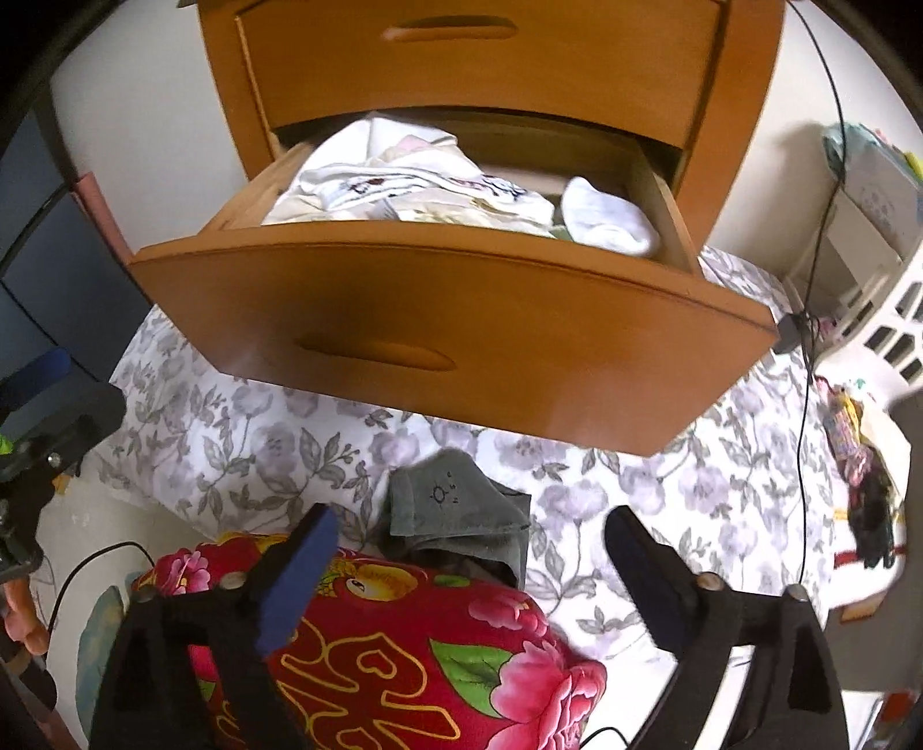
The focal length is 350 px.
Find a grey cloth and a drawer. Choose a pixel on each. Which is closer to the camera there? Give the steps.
Grey cloth: pixel (443, 511), depth ≈ 30.3 cm
Drawer: pixel (571, 342), depth ≈ 14.7 cm
Depths: 14.7 < 30.3
Closer to the camera: drawer
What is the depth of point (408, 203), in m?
0.163
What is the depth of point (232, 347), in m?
0.221
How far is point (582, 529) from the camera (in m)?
0.322
